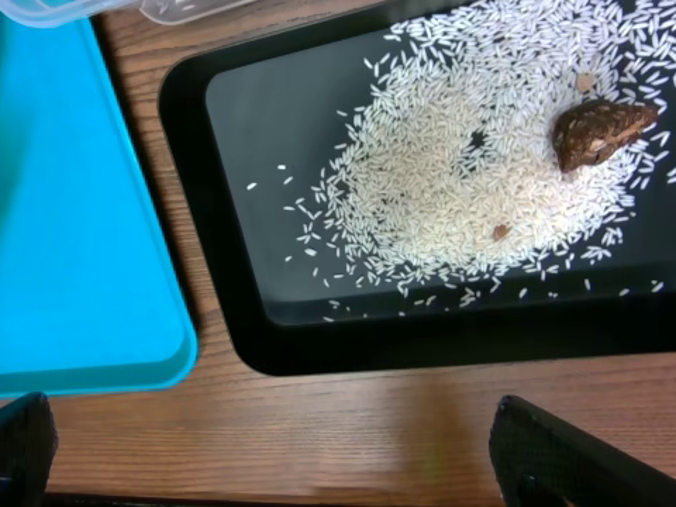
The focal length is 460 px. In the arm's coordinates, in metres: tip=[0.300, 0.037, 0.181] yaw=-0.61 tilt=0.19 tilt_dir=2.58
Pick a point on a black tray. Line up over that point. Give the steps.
Black tray: at (592, 323)
Where the gripper would land: (333, 177)
Error right in the picture ≈ 0.149 m
Error up in the picture ≈ -0.072 m
Picture right, in the arm's axes = (cos(yaw), sin(yaw)) = (cos(-0.61), sin(-0.61)) = (0.820, -0.573)
Picture up, in the arm's axes = (-sin(yaw), cos(yaw)) = (0.573, 0.820)
Move = error right × picture right + error up × picture up = 0.149 × (0.820, -0.573) + (-0.072) × (0.573, 0.820) = (0.081, -0.144) m
New position = tip + move = (0.300, 0.037) + (0.081, -0.144) = (0.381, -0.107) m
Distance to move = √(0.081² + (-0.144)²) = 0.165 m
Lined up already (within 0.02 m)? 0.165 ≥ 0.02, so no
